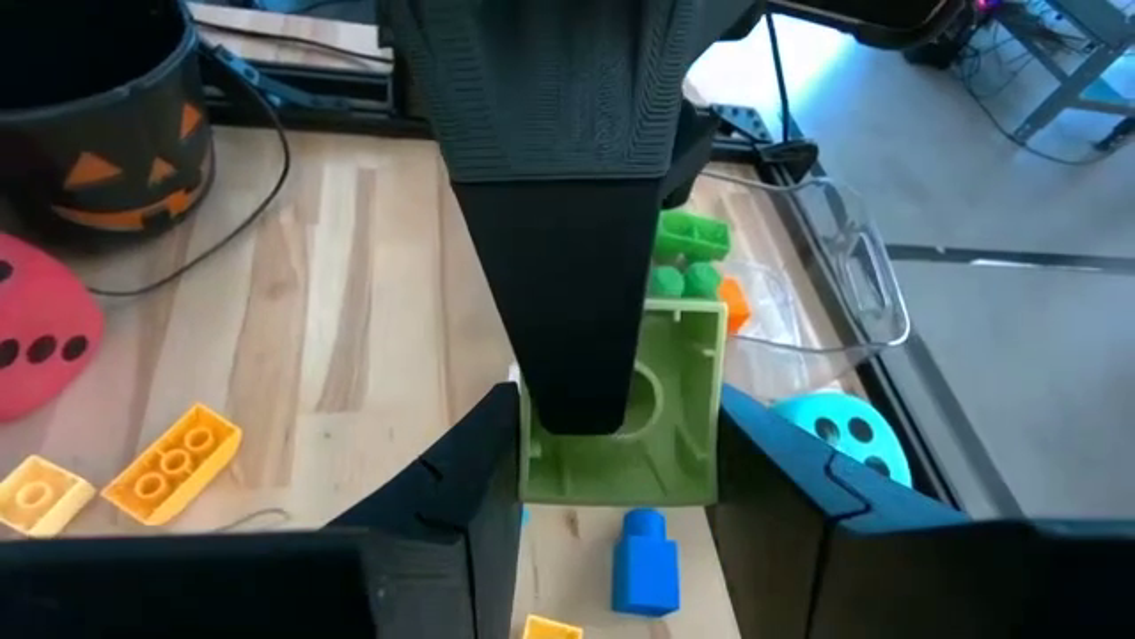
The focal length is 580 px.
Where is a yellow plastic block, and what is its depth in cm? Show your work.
Pixel: (183, 460)
Edges: (152, 444), (199, 490)
Apparent size = √((199 − 152)² + (490 − 444)²) = 66 px
Real size ≈ 3.7 cm
Distance = focal length × real size ÷ apparent size = 580 × 3.7 ÷ 66 = 32.5 cm
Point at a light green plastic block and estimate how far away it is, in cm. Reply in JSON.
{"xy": [641, 467], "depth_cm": 9.2}
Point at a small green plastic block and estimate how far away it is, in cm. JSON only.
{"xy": [692, 236], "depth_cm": 49.5}
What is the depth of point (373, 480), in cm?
36.0
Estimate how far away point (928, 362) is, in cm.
177.3
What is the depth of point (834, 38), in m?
3.045
